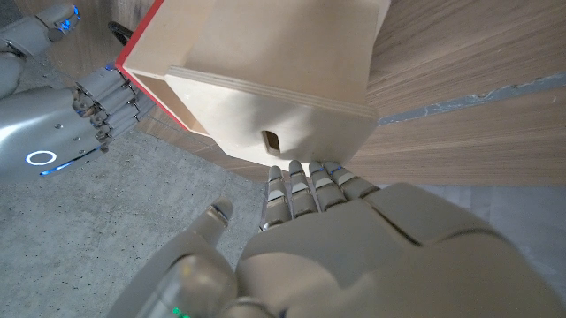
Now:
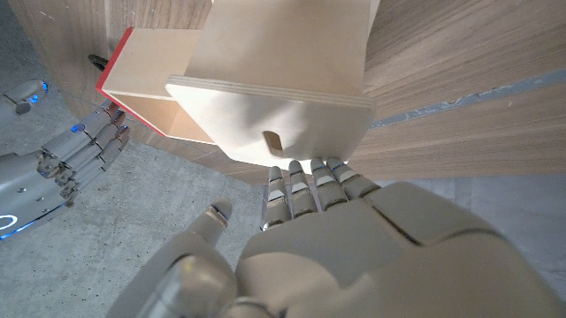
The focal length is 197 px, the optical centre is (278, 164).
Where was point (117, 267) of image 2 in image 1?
[110, 257]
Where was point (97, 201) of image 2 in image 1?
[94, 189]
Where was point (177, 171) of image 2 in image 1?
[177, 163]
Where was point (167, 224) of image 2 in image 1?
[164, 217]
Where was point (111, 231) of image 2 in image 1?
[107, 220]
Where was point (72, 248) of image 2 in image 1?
[66, 235]
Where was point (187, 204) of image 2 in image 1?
[186, 197]
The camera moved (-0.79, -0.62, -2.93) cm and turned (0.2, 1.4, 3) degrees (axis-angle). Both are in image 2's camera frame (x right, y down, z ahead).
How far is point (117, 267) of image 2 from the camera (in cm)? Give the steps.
In image 1: (110, 257)
Lens distortion: small, but non-square pixels can throw off triangulation
Estimated depth: about 66.1 cm
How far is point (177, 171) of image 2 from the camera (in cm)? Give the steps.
In image 1: (177, 163)
Lens distortion: small
Without the rotation = (177, 163) rotated by (-0.2, -1.4, -3) degrees = (171, 169)
Shift in x = 171 - 177 = -6 px, too small to triangulate
Estimated depth: about 81.4 cm
